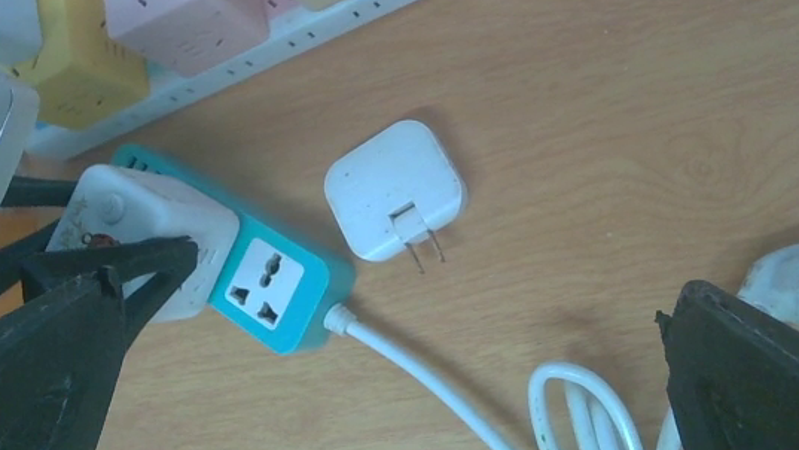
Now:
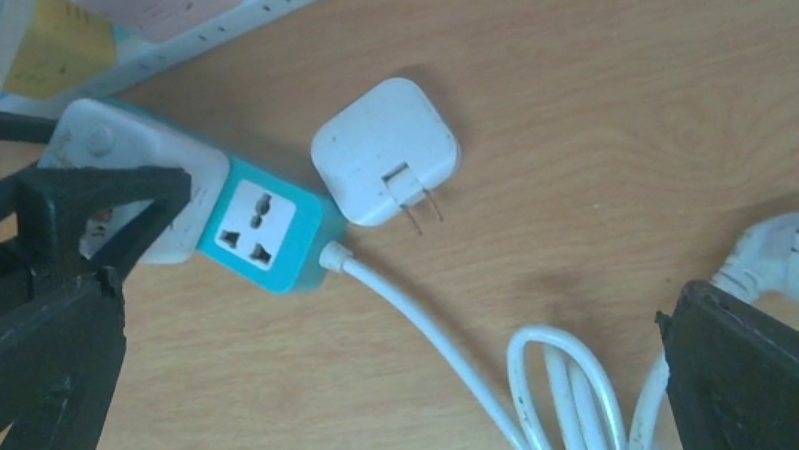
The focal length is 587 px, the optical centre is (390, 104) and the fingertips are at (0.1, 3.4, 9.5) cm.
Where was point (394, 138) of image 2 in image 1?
[403, 177]
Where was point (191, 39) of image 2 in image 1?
[219, 73]
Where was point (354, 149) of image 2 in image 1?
[365, 186]
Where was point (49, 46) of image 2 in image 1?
[88, 80]
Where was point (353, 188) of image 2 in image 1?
[362, 224]
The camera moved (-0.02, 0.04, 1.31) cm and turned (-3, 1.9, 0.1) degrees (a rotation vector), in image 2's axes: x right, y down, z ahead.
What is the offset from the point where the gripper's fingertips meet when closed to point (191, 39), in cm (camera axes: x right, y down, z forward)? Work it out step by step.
Same point in image 1: (219, 73)
Lens distortion: small
Corrected for the turn = (219, 73) rotated by (3, -1.9, -0.1) degrees = (197, 42)
Shift in x = 197 − 191 = 6 px, too small to triangulate
Depth by eye ≈ 32.5 cm
Right of the camera = (x − centre x) × depth / focal length = (191 − 390) × 32.5 / 587 = -11.0 cm
Down from the camera = (y − centre y) × depth / focal length = (39 − 104) × 32.5 / 587 = -3.6 cm
Offset = (right, down, depth) − fingertips = (-11.0, -3.6, 32.5) − (0.1, 3.4, 9.5) = (-11.1, -7.0, 23.0) cm
Between the fingers? no
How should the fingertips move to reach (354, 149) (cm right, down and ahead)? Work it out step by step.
Same point in image 1: (365, 186)
Lens distortion: small
Corrected for the turn = (365, 186) rotated by (3, -1.9, -0.1) degrees = (346, 155)
Shift in x = 346 − 354 = -8 px, too small to triangulate
Depth by eye ≈ 28.6 cm
Right of the camera = (x − centre x) × depth / focal length = (354 − 390) × 28.6 / 587 = -1.8 cm
Down from the camera = (y − centre y) × depth / focal length = (149 − 104) × 28.6 / 587 = 2.2 cm
Offset = (right, down, depth) − fingertips = (-1.8, 2.2, 28.6) − (0.1, 3.4, 9.5) = (-1.9, -1.2, 19.1) cm
Between the fingers? no
